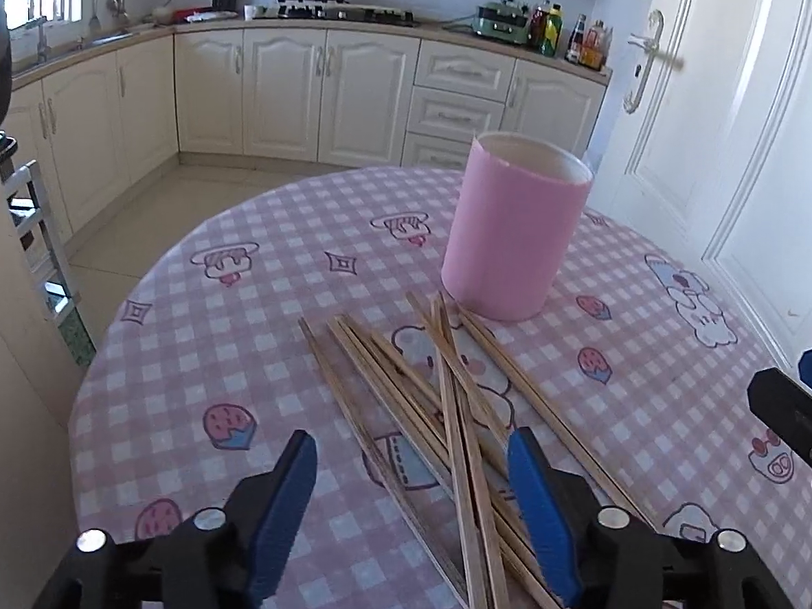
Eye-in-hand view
**Grasp planning: width of the tall pink cup at [525, 190]?**
7.5 centimetres

**I want to know how far the tall pink cup at [525, 190] is from the chopstick at [342, 397].**
15.1 centimetres

**What's the camera's distance to the chopstick at [342, 397]?**
22.0 centimetres

